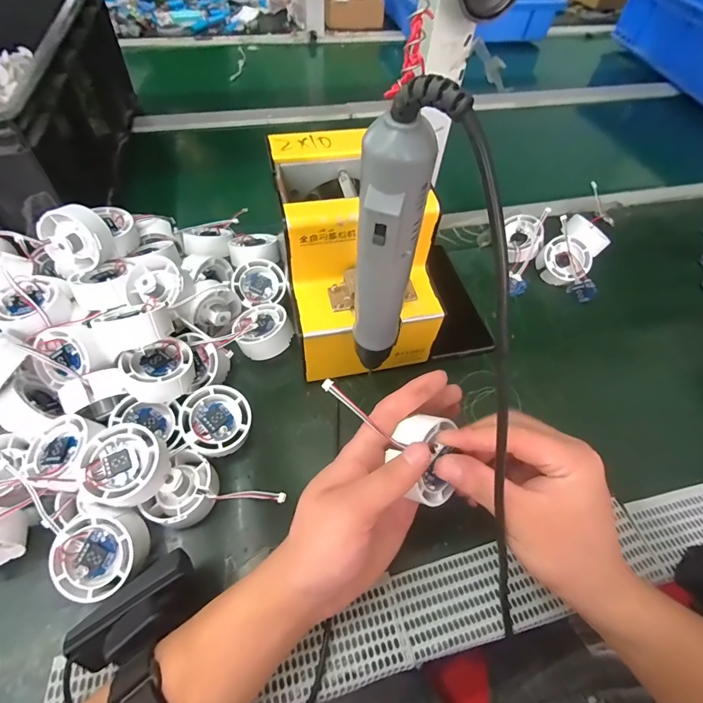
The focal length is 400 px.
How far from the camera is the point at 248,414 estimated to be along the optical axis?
0.328 m

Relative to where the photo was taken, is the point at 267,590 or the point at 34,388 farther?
the point at 34,388

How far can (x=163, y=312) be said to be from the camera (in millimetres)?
318

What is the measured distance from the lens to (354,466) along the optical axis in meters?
0.228

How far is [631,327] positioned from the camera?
1.530 ft

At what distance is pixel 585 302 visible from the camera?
18.22 inches

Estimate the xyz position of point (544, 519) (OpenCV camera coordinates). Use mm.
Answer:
(109, 94, 224)

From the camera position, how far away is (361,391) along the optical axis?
0.383 meters

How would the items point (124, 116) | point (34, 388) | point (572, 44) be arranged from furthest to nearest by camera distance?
1. point (572, 44)
2. point (124, 116)
3. point (34, 388)

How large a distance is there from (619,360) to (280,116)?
0.659 m

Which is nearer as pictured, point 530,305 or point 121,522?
point 121,522

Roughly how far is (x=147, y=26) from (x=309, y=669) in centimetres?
116.7

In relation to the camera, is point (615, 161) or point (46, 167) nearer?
point (46, 167)

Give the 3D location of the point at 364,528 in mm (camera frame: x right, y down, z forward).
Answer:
(7, 92, 208)

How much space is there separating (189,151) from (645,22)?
1.417 m

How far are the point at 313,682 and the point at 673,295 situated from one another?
548 millimetres

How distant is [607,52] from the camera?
3.154ft

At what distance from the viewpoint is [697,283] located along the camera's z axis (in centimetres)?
49.7

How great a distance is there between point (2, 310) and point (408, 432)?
1.120 feet

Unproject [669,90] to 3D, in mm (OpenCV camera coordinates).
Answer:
(647, -532, 813)

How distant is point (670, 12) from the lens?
0.816 meters

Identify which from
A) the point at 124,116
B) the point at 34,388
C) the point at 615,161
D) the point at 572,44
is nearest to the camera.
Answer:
the point at 34,388

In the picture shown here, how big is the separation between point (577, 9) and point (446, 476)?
1496mm
